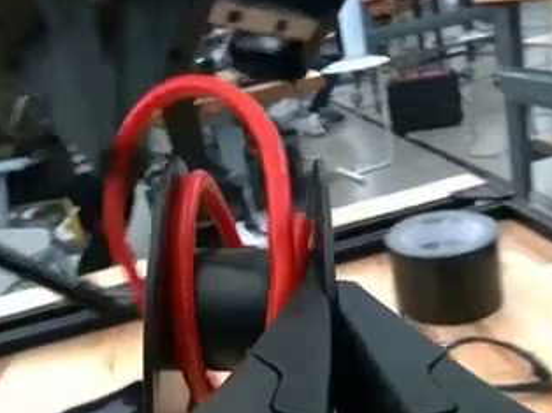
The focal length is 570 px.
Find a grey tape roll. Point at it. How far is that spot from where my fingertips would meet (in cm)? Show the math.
Where the fingertips would meet: at (330, 304), depth ~ 10.9 cm
Grey tape roll: at (445, 264), depth ~ 50.9 cm
Ahead = object depth - fingertip depth = 50.9 - 10.9 = 40.0 cm
Right of the fingertips ~ 14.2 cm
Down from the fingertips ~ 3.3 cm
Total distance = sqrt(ahead**2 + right**2 + down**2) = sqrt(40.0**2 + 14.2**2 + 3.3**2) = 42.6 cm
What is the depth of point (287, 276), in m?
0.110
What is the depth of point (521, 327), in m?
0.503
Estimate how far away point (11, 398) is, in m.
0.568
